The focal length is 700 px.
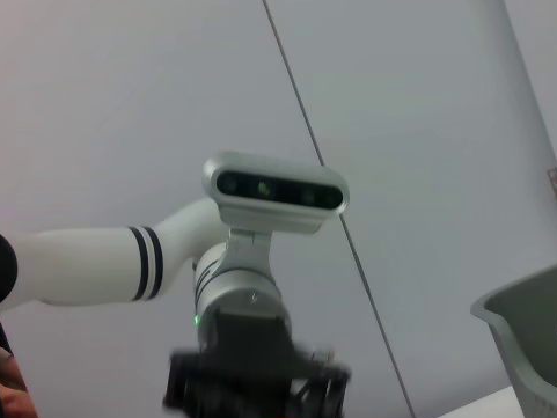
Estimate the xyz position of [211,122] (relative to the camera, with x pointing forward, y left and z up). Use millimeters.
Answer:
(799, 76, 98)

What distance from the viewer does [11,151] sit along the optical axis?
2.591 ft

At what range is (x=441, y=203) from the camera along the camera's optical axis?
83.0 centimetres

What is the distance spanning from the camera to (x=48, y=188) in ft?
2.604

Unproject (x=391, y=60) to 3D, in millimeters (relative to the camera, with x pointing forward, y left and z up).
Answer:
(808, -132, 172)

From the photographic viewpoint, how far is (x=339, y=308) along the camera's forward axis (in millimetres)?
829

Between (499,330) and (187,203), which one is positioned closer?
(499,330)

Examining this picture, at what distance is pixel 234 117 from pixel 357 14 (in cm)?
18.3

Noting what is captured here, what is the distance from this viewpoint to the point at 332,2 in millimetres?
793

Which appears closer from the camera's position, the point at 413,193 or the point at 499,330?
the point at 499,330

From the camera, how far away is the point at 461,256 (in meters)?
0.837

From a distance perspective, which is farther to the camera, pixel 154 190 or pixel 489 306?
pixel 154 190

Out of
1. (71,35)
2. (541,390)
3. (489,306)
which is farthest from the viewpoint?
(71,35)

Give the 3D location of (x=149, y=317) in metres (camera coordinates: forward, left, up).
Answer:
(0.808, 0.145, -0.123)

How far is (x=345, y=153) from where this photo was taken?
0.816 m

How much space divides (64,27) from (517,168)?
1.775 feet

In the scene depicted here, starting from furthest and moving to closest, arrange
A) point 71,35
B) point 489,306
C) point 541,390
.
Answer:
point 71,35, point 489,306, point 541,390

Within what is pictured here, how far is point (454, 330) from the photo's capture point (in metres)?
0.841

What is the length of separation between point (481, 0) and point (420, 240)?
11.34 inches

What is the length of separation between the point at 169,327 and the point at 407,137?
13.86 inches

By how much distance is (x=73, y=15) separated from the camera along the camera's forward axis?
2.551 feet

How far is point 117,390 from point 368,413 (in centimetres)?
29.2

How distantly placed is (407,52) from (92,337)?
483 millimetres
